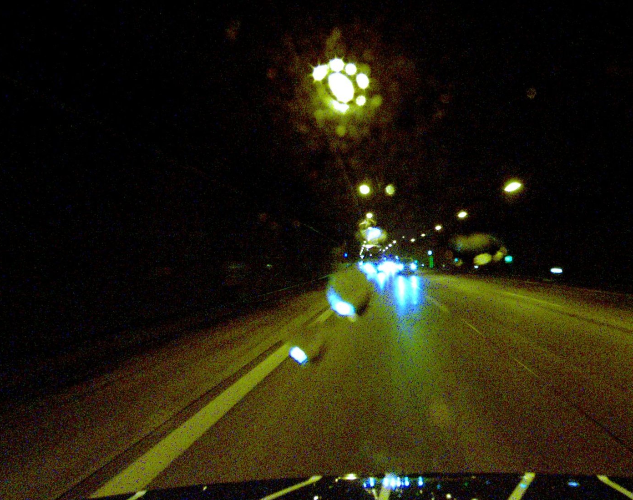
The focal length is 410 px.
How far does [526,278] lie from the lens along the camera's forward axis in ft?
85.8

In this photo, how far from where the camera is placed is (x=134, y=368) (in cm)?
764

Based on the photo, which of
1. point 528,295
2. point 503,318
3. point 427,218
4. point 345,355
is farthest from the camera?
point 427,218

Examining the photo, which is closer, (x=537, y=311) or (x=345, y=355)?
(x=345, y=355)

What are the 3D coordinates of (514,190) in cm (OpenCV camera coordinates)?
(959, -292, 1891)

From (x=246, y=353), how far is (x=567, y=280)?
792 inches

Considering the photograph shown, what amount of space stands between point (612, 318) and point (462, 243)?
43.1 m

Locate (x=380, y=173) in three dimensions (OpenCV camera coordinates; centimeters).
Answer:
(251, -299, 1606)

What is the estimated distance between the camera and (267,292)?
20.1 m

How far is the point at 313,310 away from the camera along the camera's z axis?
14925 millimetres

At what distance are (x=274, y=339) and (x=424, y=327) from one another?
11.6ft

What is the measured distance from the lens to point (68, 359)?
26.0 feet

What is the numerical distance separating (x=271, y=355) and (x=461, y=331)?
4.18 metres

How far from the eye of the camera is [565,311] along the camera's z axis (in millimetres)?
10876

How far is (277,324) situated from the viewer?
1195cm

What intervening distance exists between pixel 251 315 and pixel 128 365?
21.2 feet

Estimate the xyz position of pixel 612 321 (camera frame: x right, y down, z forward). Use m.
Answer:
(7.09, 1.71, 8.84)

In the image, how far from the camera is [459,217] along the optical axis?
31.4 metres

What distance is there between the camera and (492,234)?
3741 centimetres

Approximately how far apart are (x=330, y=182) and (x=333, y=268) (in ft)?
104

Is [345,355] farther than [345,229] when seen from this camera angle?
No

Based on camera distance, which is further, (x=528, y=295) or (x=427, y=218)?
(x=427, y=218)

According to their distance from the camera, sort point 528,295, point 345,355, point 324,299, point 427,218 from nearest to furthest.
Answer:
point 345,355 < point 528,295 < point 324,299 < point 427,218
